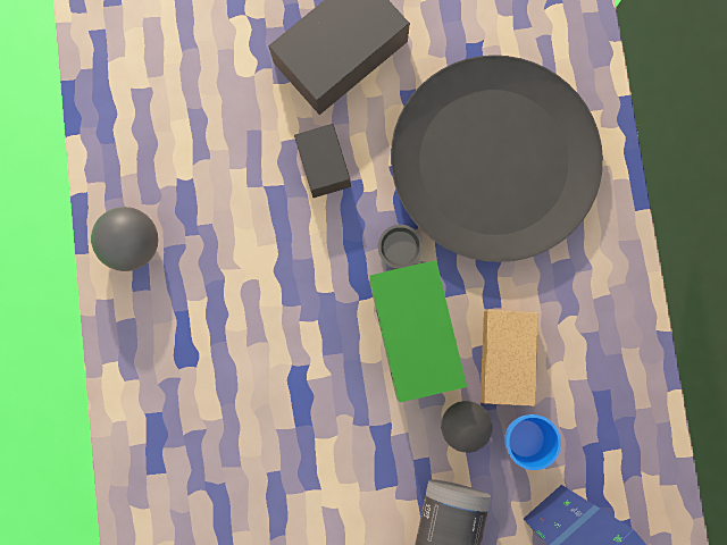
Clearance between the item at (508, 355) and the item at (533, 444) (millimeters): 10
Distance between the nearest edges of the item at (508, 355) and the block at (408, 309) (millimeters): 25
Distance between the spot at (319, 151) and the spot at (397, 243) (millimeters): 140
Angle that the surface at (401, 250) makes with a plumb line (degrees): 90
